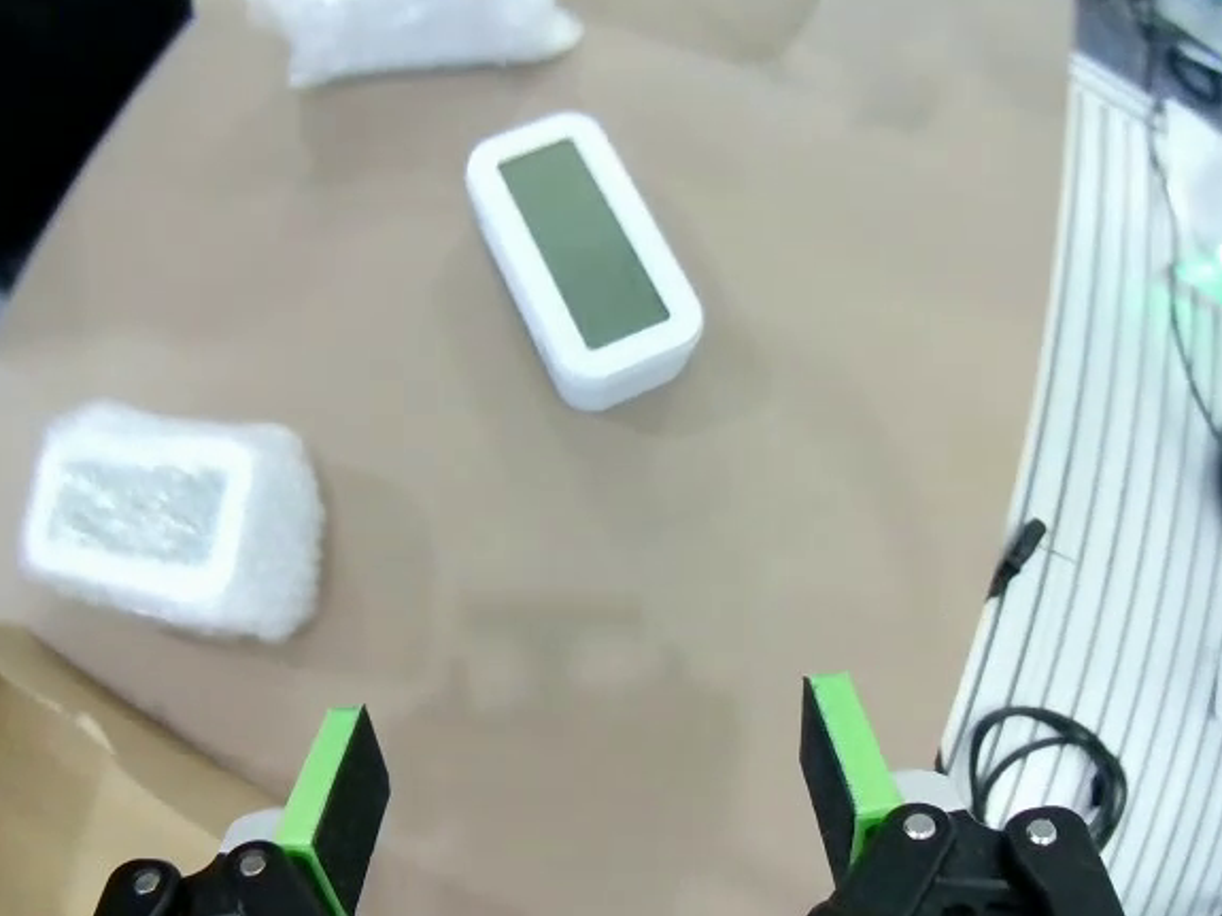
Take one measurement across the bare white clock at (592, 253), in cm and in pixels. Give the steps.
Real size ~ 7.4 cm
Edges: (513, 293), (655, 222)
Apparent size = sqrt((655 - 513)**2 + (293 - 222)**2) = 159 px
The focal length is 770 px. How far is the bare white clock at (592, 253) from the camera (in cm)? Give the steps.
Distance = focal length * real size / apparent size = 770 * 7.4 / 159 = 35.8 cm
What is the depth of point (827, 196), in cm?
39.4
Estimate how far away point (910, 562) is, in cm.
35.7
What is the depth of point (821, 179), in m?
0.396
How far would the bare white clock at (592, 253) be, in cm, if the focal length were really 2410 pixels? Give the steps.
Distance = focal length * real size / apparent size = 2410 * 7.4 / 159 = 112.2 cm
